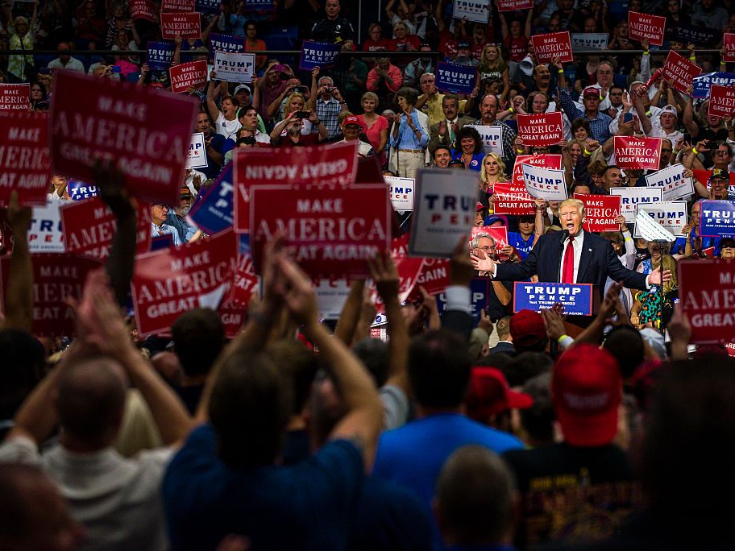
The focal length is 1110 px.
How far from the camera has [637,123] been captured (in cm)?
1446

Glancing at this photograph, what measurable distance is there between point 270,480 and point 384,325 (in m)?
5.93

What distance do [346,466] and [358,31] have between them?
15878 millimetres

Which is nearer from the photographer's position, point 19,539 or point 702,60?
point 19,539

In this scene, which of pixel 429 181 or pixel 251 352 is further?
pixel 429 181

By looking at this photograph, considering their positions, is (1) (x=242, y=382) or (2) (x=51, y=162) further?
(2) (x=51, y=162)

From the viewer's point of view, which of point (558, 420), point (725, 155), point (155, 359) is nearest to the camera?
point (558, 420)

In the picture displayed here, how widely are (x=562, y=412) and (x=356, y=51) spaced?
13234 millimetres

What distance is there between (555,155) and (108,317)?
10.2 m

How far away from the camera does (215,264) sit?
16.6 ft

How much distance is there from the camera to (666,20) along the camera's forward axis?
17398 mm

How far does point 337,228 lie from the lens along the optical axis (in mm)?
4330

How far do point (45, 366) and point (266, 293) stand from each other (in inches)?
51.1

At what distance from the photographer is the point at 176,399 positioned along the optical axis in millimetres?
2899

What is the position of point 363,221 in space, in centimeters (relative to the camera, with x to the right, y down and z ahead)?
(-2, -22, 439)

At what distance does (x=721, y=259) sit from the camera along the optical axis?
5.32 meters

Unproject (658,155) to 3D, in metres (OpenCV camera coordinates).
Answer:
(3.56, -1.47, 13.49)

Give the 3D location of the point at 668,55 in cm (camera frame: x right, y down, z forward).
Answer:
(409, -300, 1498)

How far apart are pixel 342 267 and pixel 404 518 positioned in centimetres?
188

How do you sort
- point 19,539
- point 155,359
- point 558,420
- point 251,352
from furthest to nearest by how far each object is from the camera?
point 155,359, point 558,420, point 251,352, point 19,539

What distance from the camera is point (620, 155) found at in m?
13.5

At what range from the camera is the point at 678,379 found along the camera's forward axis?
2077 mm

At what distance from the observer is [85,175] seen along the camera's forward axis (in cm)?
459
